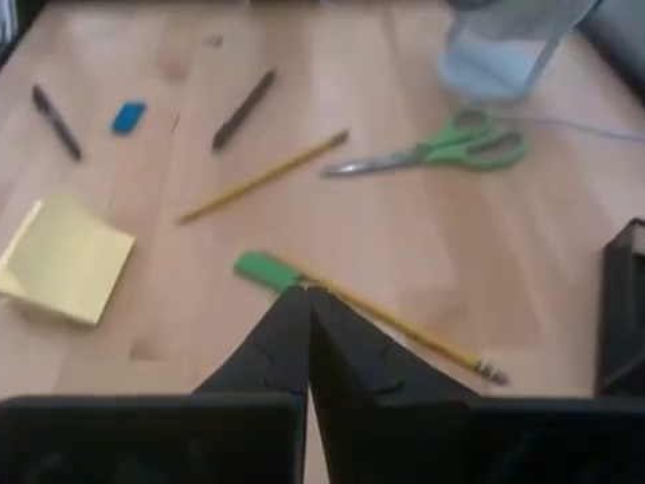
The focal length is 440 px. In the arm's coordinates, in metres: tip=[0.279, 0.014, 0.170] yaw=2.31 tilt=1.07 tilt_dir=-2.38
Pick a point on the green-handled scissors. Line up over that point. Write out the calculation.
Green-handled scissors: pixel (470, 147)
Where the gripper would land: (295, 476)
Error right in the image: about 0.172 m
Error up in the image: about 0.268 m
Image right, in the arm's axes = (cos(yaw), sin(yaw)) = (cos(2.31), sin(2.31)) = (-0.674, 0.739)
Image up, in the arm's axes = (-sin(yaw), cos(yaw)) = (-0.739, -0.674)
Move = error right * image right + error up * image up = 0.172 * (-0.674, 0.739) + 0.268 * (-0.739, -0.674) = (-0.314, -0.054) m
New position = tip + move = (0.279, 0.014) + (-0.314, -0.054) = (-0.035, -0.040) m
Distance to move = sqrt((-0.314)^2 + (-0.054)^2) = 0.319 m
Lined up already (within 0.02 m)? 0.319 >= 0.02, so no
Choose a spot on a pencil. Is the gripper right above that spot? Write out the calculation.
Pencil: pixel (339, 139)
Where the gripper would land: (295, 476)
Error right in the image: about 0.053 m
Error up in the image: about 0.288 m
Image right, in the arm's axes = (cos(yaw), sin(yaw)) = (cos(2.31), sin(2.31)) = (-0.674, 0.739)
Image up, in the arm's axes = (-sin(yaw), cos(yaw)) = (-0.739, -0.674)
Move = error right * image right + error up * image up = 0.053 * (-0.674, 0.739) + 0.288 * (-0.739, -0.674) = (-0.249, -0.155) m
New position = tip + move = (0.279, 0.014) + (-0.249, -0.155) = (0.030, -0.141) m
Distance to move = sqrt((-0.249)^2 + (-0.155)^2) = 0.293 m
Lined up (within 0.02 m)? 0.293 >= 0.02, so no
